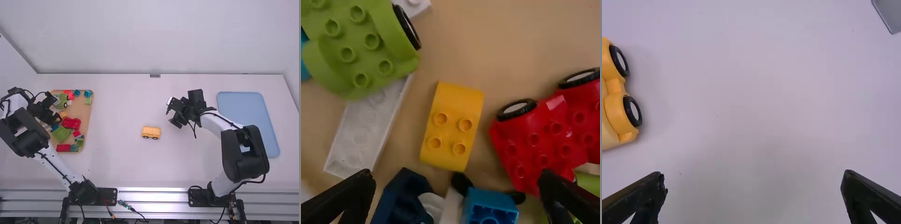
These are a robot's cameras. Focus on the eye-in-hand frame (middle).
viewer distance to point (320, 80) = 10 cm.
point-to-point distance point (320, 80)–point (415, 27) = 7 cm.
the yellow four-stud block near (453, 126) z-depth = 12 cm.
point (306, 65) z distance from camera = 10 cm.
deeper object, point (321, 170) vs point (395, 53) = Point (321, 170).
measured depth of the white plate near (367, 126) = 13 cm.
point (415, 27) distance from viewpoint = 13 cm.
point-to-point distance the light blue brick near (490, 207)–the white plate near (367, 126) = 10 cm.
